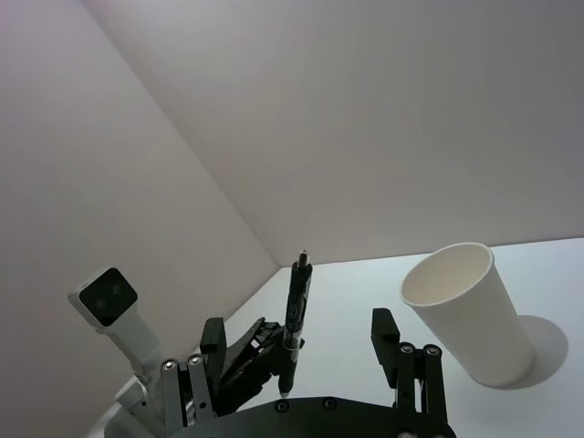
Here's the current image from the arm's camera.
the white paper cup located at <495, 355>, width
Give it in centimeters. 7.2
